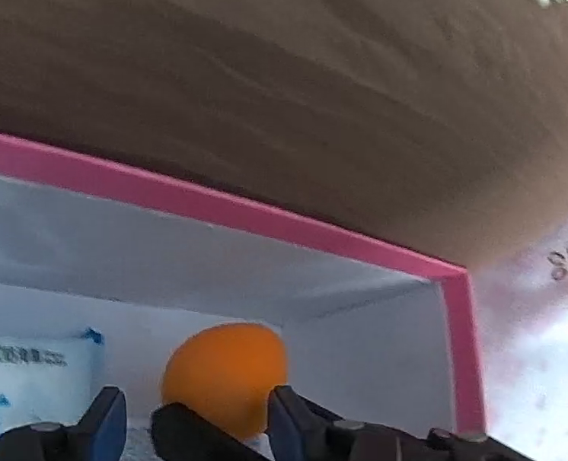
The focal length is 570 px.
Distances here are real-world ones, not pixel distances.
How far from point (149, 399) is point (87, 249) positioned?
85 millimetres

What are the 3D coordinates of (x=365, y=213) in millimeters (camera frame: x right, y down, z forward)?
(25, -5, 173)

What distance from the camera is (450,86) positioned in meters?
0.137

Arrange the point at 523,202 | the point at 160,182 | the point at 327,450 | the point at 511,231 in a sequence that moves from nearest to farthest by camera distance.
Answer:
the point at 327,450
the point at 160,182
the point at 523,202
the point at 511,231

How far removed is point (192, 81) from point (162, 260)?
0.077m

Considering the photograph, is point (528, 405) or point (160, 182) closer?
point (160, 182)

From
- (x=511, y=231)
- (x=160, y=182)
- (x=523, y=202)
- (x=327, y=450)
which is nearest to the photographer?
(x=327, y=450)

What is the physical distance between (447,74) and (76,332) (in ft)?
0.524

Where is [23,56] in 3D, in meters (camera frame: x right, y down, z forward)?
(-0.051, -0.036, 0.102)

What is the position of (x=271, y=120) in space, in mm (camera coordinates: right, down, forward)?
(-3, -26, 133)

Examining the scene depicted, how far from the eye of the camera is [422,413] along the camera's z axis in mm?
217

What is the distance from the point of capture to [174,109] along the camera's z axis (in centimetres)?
12.3

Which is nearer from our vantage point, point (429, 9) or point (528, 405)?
point (429, 9)

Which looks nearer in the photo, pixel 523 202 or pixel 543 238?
pixel 523 202

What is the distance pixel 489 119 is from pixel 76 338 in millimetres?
158

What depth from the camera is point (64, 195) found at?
0.131 m

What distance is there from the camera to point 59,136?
0.119 m

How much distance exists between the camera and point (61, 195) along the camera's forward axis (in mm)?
130

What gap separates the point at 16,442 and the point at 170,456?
0.258 ft

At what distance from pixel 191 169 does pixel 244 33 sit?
0.129 ft

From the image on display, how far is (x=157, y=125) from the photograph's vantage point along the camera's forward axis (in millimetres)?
125

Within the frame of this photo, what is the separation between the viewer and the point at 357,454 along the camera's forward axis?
9.3cm

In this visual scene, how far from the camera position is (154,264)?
0.184 meters
